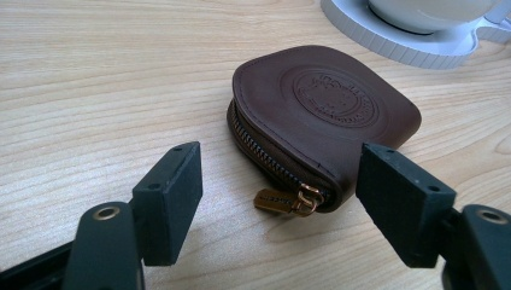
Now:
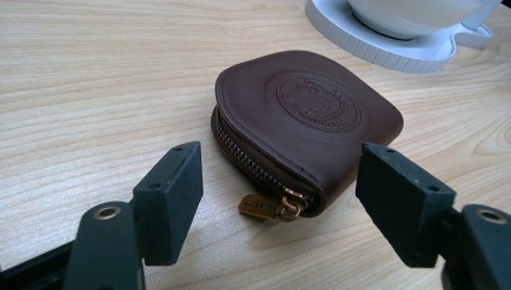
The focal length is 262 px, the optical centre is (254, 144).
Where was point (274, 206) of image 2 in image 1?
[289, 200]
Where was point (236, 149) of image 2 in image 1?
[253, 143]
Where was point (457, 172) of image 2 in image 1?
[476, 171]
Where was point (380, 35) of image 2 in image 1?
[397, 30]
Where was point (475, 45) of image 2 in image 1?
[498, 39]
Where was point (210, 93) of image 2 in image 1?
[226, 88]
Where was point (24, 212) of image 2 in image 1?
[50, 200]
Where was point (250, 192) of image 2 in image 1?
[265, 186]
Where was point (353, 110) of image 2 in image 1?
[370, 106]
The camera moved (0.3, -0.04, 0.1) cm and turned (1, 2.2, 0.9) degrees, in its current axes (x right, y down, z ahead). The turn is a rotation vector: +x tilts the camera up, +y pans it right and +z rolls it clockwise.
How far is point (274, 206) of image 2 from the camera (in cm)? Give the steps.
Same point in image 1: (289, 200)
Lens distortion: small
Corrected for the turn = (289, 200) rotated by (-1, -2.2, -0.9) degrees = (280, 204)
Shift in x = 280 − 274 = 6 px, too small to triangulate
Estimated depth ≈ 11.7 cm
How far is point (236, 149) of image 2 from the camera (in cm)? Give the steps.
Same point in image 1: (253, 143)
Lens distortion: small
Corrected for the turn = (253, 143) rotated by (-1, -2.2, -0.9) degrees = (243, 148)
Shift in x = 243 − 236 = 7 px, too small to triangulate
Estimated depth ≈ 12.1 cm
